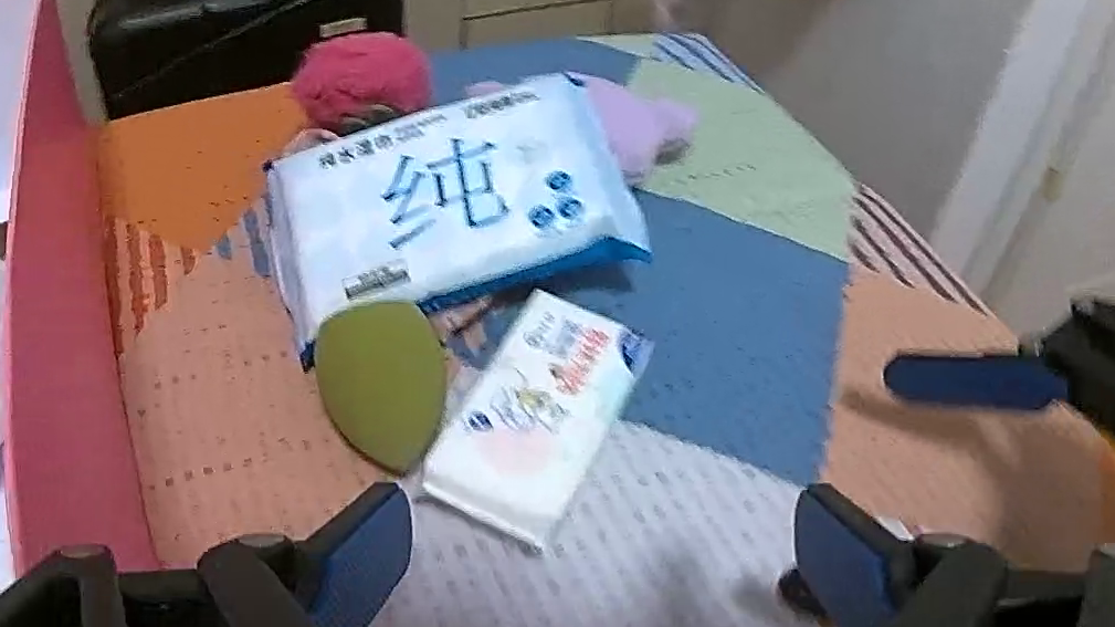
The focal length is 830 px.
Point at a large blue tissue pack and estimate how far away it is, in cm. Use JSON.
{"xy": [456, 209], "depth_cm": 27.5}
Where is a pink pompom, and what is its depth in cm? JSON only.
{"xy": [356, 77], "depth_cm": 30.2}
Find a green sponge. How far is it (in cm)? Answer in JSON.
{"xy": [379, 386], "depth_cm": 23.4}
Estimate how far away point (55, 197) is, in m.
0.207
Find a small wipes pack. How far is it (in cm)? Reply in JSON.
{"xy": [533, 413], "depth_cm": 24.2}
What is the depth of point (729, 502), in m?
0.252
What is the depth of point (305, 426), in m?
0.252
